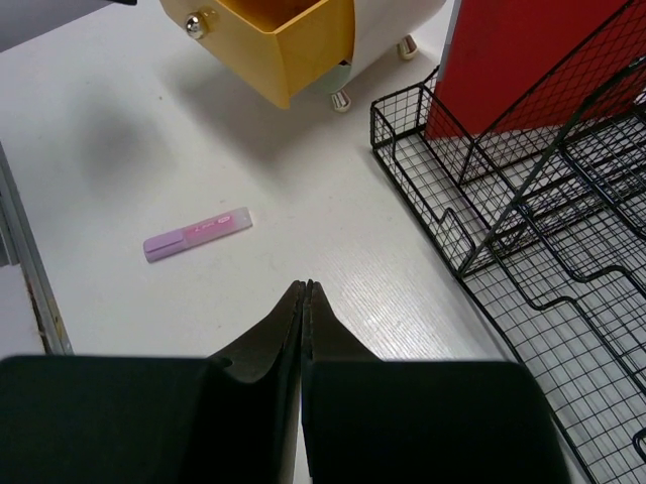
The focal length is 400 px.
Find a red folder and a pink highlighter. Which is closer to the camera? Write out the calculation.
Red folder: at (525, 61), depth: about 36.2 cm
Pink highlighter: at (197, 232), depth: about 42.1 cm
Comparison: 36.2 < 42.1
Closer: red folder
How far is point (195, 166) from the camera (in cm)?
47.5
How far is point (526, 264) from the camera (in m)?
0.386
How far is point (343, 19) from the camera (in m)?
0.350
